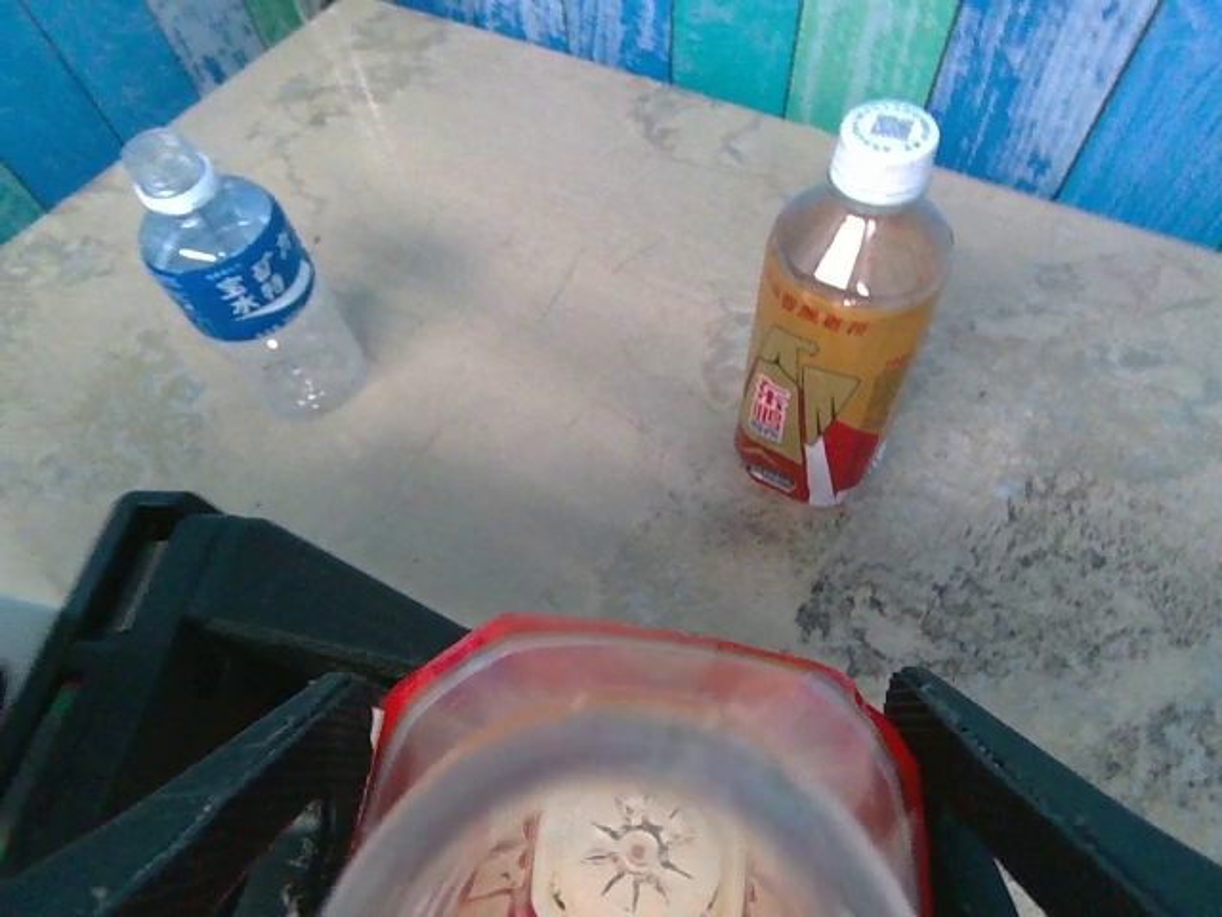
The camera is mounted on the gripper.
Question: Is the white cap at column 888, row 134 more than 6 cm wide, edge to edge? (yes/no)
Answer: no

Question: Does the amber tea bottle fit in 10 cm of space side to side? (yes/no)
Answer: yes

